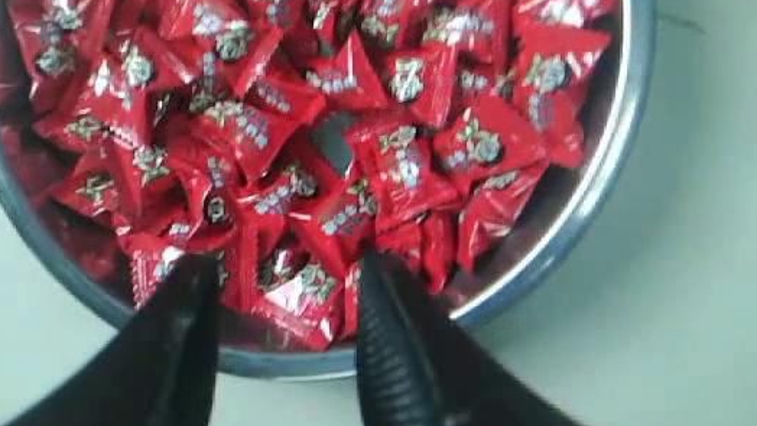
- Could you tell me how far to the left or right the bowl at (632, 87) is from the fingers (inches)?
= 3.9 to the right
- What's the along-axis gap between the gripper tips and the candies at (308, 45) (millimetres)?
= 156
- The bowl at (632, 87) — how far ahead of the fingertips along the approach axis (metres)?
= 0.094
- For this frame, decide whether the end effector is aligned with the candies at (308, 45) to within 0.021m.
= yep
